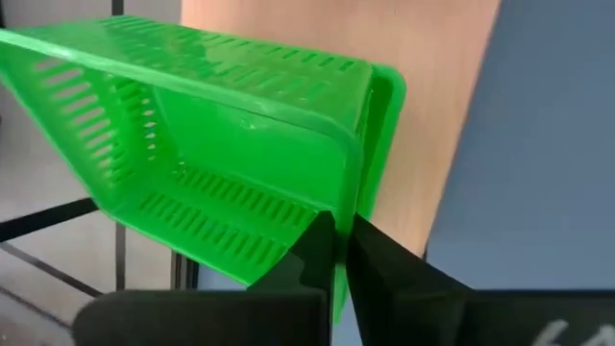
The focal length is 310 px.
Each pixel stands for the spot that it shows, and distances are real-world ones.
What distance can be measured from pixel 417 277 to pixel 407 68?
133mm

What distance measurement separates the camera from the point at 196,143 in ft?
0.625

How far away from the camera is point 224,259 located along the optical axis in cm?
16.1

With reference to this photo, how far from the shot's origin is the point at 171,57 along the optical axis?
4.24 inches

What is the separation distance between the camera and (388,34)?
16.5 centimetres

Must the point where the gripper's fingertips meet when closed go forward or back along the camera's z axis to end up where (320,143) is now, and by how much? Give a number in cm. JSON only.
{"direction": "forward", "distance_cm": 5.1}

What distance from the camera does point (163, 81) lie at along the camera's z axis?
9.2cm

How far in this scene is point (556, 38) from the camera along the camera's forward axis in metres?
0.176

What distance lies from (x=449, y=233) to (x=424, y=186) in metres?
0.063

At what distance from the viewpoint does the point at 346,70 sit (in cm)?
11.6

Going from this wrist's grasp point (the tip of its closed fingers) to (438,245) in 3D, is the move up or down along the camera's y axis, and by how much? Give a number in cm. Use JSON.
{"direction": "down", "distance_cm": 3.1}

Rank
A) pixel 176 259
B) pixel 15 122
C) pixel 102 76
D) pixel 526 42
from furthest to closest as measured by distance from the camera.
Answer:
pixel 15 122, pixel 176 259, pixel 526 42, pixel 102 76

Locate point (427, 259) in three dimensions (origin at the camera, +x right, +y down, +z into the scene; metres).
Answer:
(0.085, 0.060, 0.226)

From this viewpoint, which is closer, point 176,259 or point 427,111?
point 427,111

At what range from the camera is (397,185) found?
181 mm

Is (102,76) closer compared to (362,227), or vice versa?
(362,227)

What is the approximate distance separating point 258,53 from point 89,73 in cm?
8.6

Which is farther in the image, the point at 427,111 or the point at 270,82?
the point at 427,111

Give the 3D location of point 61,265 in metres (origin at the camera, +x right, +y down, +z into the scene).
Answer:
(-1.378, 0.499, 1.711)

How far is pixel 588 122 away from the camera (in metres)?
0.178

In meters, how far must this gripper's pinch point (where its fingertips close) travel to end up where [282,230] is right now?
0.069

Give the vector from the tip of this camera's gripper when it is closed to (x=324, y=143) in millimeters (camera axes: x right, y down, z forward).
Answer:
(-3, -36, 50)

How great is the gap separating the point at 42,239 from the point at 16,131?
60.5 centimetres

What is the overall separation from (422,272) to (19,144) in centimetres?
224.9

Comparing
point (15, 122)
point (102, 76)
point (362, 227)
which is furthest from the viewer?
point (15, 122)

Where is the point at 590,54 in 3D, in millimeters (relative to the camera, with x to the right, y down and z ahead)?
(157, -68, 172)

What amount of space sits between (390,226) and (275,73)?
121 millimetres
